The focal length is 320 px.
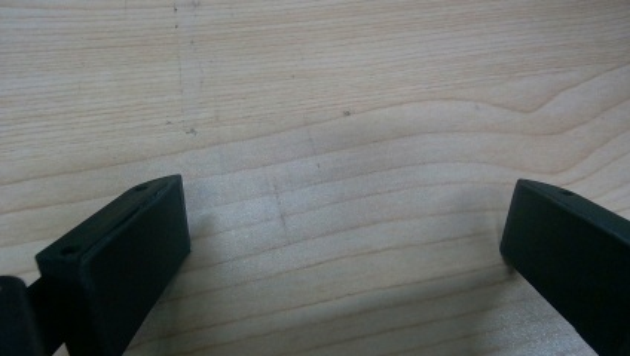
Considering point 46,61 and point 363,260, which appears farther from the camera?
point 46,61

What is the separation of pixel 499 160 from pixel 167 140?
11.6 cm

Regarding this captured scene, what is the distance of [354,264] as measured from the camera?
0.314 ft

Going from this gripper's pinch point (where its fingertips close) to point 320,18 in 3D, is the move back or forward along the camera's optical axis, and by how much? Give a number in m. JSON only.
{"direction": "forward", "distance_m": 0.025}

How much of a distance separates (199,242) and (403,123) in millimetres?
80

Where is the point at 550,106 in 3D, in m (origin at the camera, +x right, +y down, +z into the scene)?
(0.088, -0.027, 0.119)

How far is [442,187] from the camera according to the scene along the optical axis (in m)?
0.106

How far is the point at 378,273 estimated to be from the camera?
0.095m

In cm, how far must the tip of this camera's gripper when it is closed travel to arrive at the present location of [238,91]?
5.7

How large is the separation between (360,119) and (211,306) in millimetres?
78

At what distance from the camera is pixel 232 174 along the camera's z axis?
0.108 meters

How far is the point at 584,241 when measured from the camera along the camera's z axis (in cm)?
6.3

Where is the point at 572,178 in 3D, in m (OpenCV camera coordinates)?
(0.086, 0.000, 0.107)

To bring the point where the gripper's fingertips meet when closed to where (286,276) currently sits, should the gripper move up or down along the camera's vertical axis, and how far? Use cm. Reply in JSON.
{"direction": "down", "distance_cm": 2.1}

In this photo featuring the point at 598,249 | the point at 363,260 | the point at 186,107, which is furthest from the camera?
the point at 186,107

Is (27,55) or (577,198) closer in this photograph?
(577,198)

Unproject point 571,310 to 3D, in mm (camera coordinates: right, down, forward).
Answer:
(54, 28, 67)

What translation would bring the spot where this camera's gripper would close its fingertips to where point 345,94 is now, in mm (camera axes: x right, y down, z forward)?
(2, -39, 8)

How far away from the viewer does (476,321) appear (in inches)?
3.51

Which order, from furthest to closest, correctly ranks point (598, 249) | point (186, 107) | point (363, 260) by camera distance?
point (186, 107), point (363, 260), point (598, 249)

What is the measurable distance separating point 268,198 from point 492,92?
0.093 m

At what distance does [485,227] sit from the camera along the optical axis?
10.0 centimetres

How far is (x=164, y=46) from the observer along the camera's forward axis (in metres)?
0.132

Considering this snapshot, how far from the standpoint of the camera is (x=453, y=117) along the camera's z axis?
0.384 feet

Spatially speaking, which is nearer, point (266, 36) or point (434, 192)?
point (434, 192)

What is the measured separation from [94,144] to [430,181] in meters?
0.117

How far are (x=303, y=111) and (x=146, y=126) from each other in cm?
5.7
